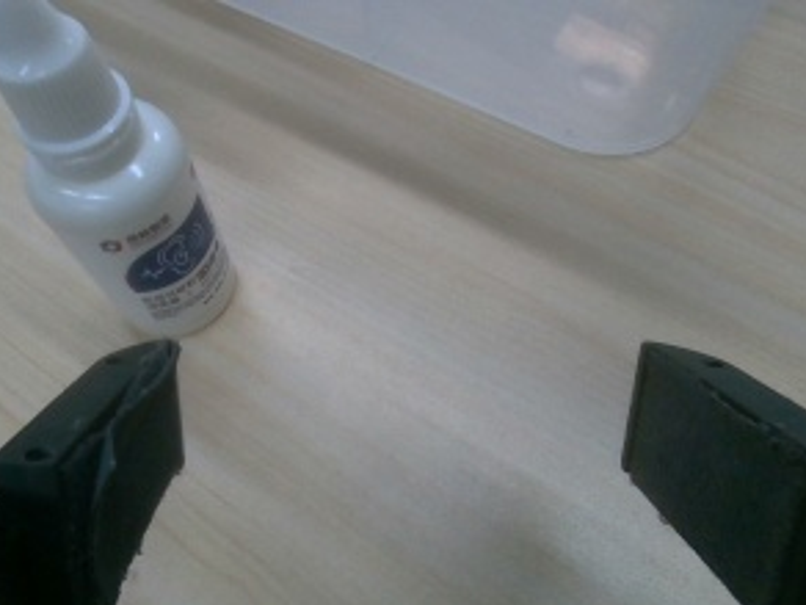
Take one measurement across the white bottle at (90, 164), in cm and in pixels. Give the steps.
True size: about 2.8 cm
Edge pixels: (29, 189), (176, 131)
Size in the image = sqrt((176 - 29)^2 + (189 - 131)^2) = 158 px
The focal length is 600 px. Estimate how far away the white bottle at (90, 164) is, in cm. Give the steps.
Depth = focal length * true size / size in the image = 600 * 2.8 / 158 = 10.6 cm
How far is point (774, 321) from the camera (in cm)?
14.3
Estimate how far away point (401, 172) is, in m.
0.167
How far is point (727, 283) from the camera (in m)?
0.148
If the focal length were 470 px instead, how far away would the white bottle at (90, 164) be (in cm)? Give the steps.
Depth = focal length * true size / size in the image = 470 * 2.8 / 158 = 8.3 cm
